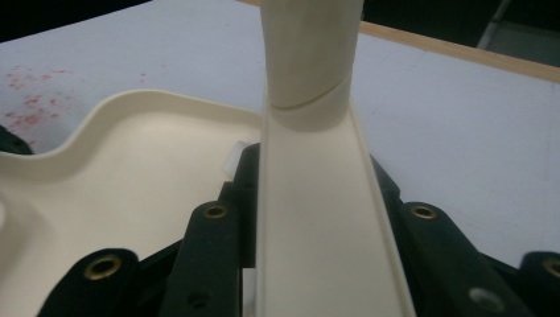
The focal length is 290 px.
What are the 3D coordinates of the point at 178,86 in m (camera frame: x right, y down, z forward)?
(-0.091, -0.065, 0.259)

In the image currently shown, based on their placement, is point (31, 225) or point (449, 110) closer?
point (31, 225)

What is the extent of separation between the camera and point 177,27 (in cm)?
36.5

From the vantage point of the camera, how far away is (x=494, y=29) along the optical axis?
1.27 meters

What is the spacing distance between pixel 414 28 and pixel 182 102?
173.5cm

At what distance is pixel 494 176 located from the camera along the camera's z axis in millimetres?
187

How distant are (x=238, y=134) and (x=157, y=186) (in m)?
0.07

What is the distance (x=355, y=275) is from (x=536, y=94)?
1.000ft

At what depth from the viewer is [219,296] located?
0.162ft

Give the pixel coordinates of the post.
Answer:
[311,60]

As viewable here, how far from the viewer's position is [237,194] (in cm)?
8.3

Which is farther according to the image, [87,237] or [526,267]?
[87,237]

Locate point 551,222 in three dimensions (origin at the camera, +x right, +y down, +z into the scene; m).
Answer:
(0.154, 0.036, 0.162)

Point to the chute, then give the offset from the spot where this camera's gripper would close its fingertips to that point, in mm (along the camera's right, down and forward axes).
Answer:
[324,245], offset (2, 14, -44)

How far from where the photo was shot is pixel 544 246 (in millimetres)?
151

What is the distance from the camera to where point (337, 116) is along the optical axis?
100 millimetres

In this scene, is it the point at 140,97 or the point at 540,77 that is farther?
the point at 540,77

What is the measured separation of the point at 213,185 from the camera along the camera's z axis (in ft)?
0.57
